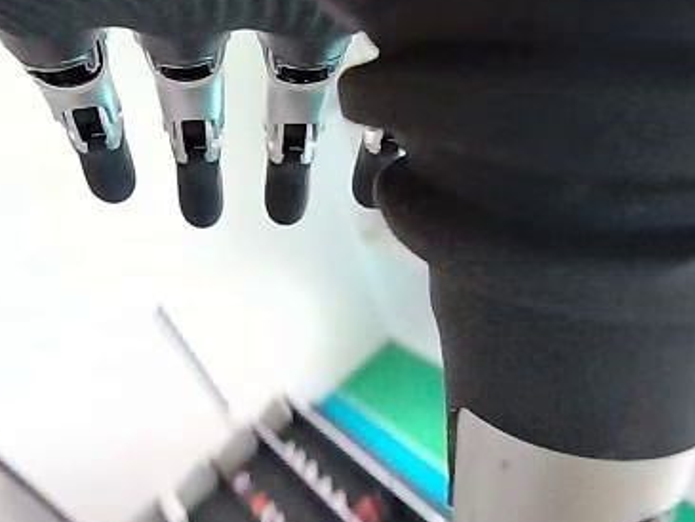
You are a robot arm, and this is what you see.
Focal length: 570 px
Range to point (x=218, y=111)? Report lengths in centimeters. Leave out the unit.
Answer: 16.4
Need to know how much deeper point (x=115, y=193) is than point (x=515, y=191). Report lengths in centimeters. Leave out the unit.
Answer: 11.2
Which is farther from the spot the photo was taken from, point (x=524, y=475) or point (x=435, y=136)?
Answer: point (x=524, y=475)
Is point (x=545, y=492) in excess of 7 cm from the lens?
Answer: Yes.
How far is point (x=494, y=212) from where the picture was taken? Report lengths in centimeters. Leave out the unit.
Answer: 7.2
